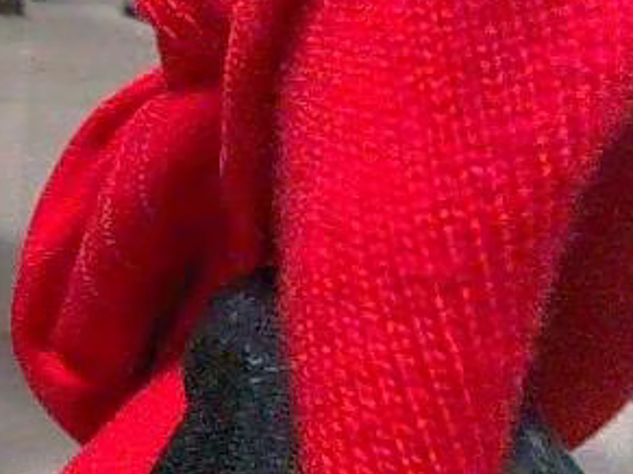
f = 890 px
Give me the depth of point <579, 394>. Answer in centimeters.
Looks like 9.6 cm.

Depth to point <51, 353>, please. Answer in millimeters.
The camera is 141 mm from point <51, 353>.

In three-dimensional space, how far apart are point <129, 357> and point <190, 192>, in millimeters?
They're about 40 mm apart.

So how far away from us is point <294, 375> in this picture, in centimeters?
I'd estimate 6.2 cm.

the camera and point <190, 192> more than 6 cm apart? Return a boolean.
True

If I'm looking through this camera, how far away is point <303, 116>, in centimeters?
Close to 6.4 cm.

